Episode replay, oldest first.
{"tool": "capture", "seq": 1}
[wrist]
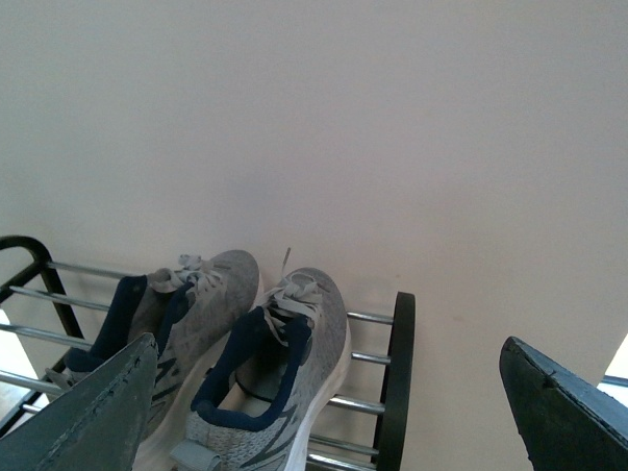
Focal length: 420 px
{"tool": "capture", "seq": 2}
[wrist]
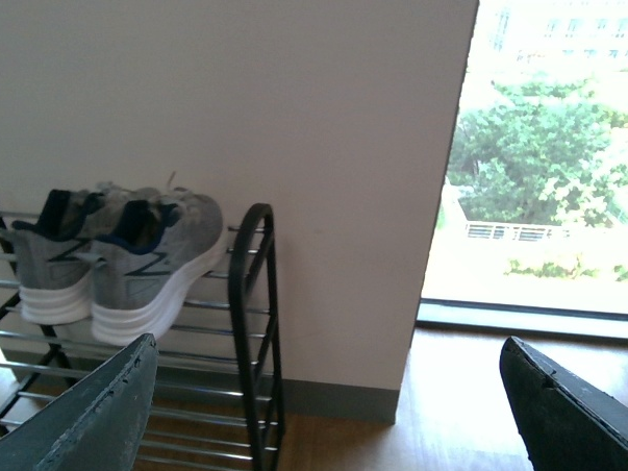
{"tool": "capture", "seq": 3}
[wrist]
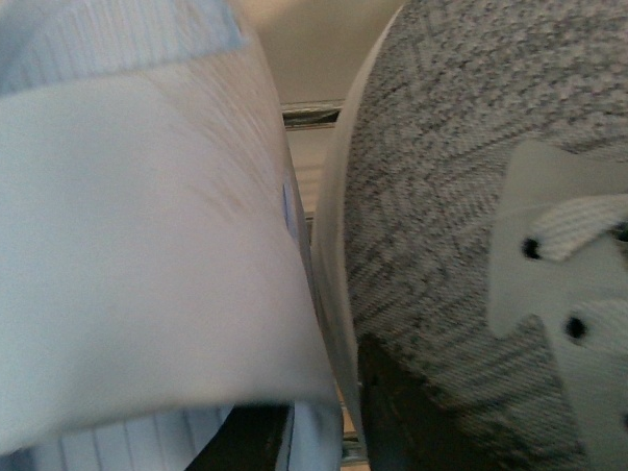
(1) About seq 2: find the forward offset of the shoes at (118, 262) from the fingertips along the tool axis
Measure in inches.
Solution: approx. 9.4 in
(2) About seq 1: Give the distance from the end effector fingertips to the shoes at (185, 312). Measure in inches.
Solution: approx. 9.6 in
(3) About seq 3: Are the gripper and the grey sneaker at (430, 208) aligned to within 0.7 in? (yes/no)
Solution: no
